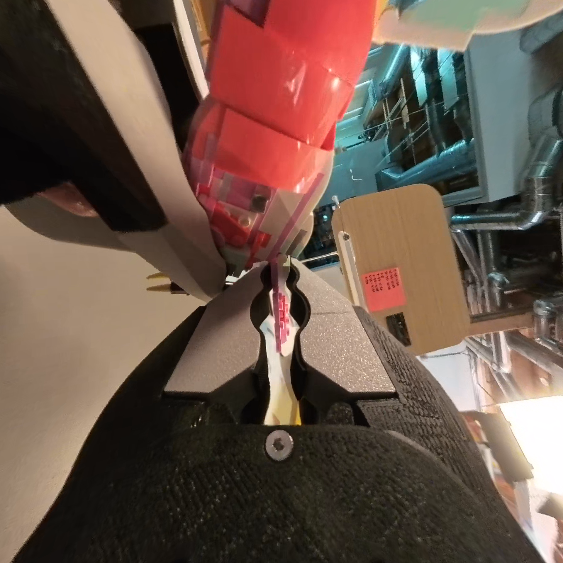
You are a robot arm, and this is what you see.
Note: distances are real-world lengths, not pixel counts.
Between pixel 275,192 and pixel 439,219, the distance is 0.526 m.
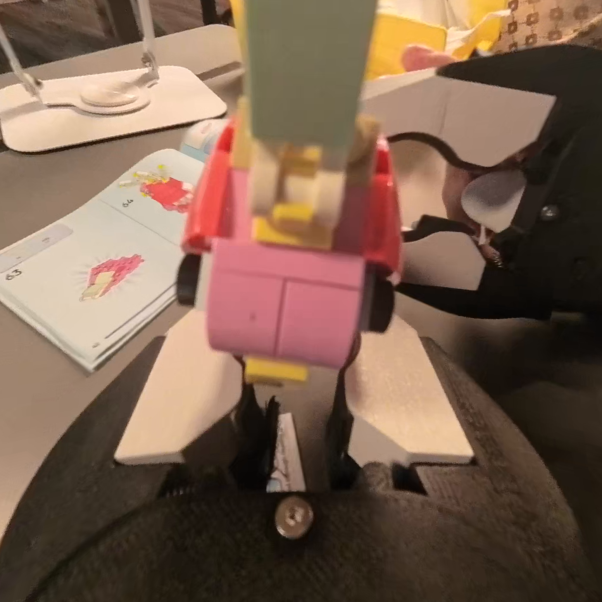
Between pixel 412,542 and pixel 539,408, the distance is 0.189 m.
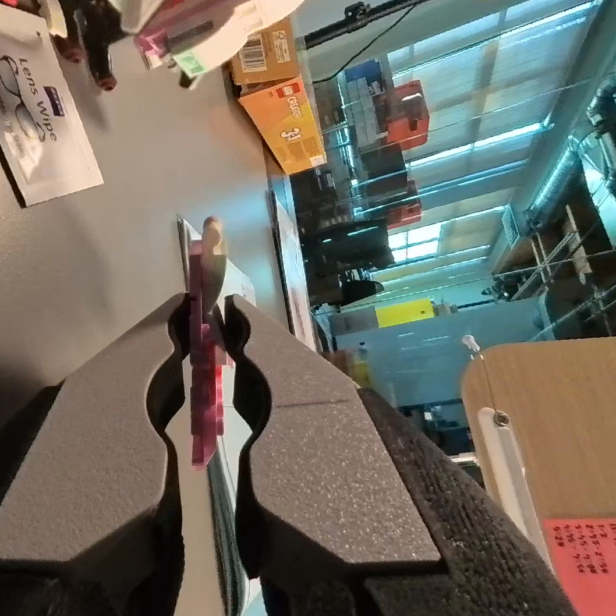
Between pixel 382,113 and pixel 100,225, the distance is 4.344 m.
